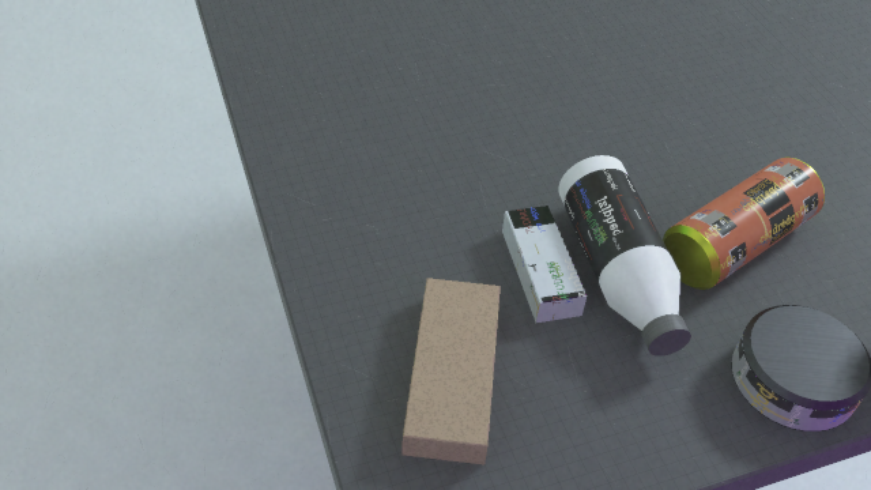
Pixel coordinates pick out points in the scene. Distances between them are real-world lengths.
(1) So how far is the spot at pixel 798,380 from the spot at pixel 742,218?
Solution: ~13cm
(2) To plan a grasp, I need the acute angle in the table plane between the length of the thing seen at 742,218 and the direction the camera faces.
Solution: ~50 degrees
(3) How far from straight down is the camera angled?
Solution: ~42 degrees
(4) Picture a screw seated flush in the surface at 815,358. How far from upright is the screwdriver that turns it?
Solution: ~0 degrees
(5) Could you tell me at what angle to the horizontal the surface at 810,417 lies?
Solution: ~90 degrees
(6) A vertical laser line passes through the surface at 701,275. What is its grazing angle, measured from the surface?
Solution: ~0 degrees
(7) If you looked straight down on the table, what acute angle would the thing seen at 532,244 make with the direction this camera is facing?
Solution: ~15 degrees
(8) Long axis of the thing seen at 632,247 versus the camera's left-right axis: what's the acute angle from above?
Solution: ~77 degrees
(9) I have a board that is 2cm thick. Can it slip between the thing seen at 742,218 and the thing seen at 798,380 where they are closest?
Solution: yes
